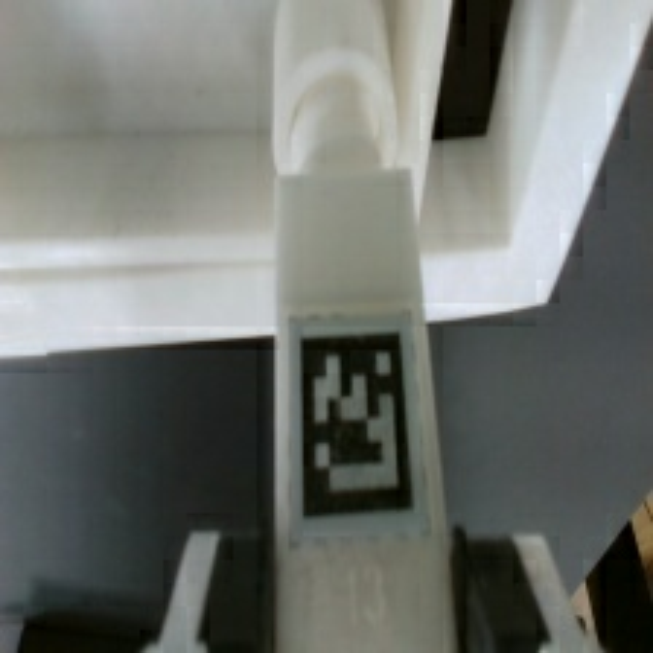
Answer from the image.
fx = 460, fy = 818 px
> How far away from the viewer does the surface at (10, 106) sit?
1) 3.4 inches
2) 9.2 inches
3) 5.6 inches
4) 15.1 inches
3
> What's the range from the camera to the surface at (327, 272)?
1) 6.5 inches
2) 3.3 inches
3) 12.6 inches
2
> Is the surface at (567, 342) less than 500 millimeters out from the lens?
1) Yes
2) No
1
